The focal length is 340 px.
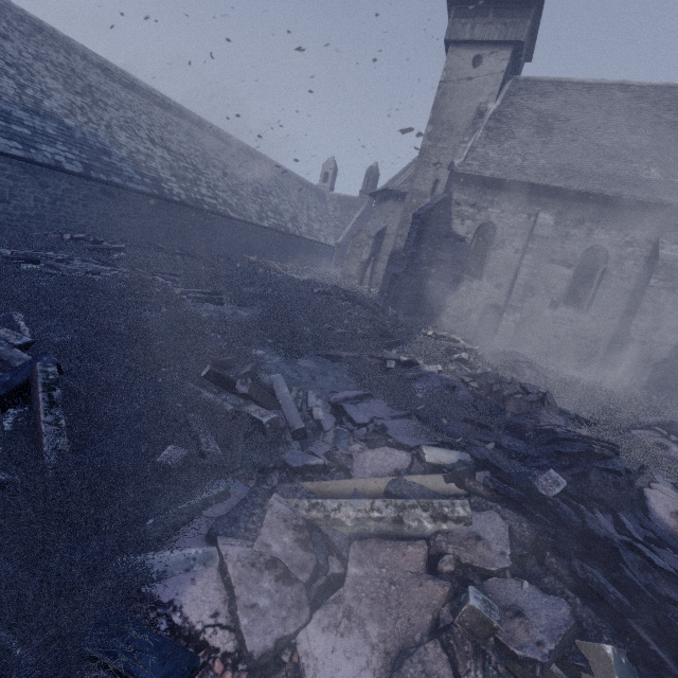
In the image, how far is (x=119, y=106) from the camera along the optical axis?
17422mm

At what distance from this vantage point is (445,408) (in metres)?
5.98

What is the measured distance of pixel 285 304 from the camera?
1104 cm

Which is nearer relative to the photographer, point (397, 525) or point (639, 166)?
point (397, 525)

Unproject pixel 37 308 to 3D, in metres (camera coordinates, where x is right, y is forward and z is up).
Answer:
(-5.00, 5.62, 0.50)

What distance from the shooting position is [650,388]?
44.9 feet

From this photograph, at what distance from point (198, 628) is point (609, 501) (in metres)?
4.32

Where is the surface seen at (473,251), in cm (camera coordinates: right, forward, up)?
(632, 1600, 412)

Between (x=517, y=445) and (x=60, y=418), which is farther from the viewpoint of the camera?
(x=517, y=445)

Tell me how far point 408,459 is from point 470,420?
7.18 feet

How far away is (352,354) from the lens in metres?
7.62

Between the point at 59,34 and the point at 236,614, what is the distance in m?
25.2

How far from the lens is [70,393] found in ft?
11.7

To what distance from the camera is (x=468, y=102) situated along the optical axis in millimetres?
17219

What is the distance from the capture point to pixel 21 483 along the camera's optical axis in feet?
8.05

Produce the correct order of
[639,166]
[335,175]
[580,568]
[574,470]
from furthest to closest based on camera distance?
[335,175] → [639,166] → [574,470] → [580,568]

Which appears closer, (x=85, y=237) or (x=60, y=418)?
(x=60, y=418)

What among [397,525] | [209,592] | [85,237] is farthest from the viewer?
[85,237]

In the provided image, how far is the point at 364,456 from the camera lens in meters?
3.68

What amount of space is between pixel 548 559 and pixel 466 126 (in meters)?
20.1

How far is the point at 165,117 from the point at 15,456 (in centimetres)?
2472

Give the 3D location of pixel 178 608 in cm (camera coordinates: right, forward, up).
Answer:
(-99, 210, -167)

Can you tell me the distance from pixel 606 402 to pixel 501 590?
9.91 metres
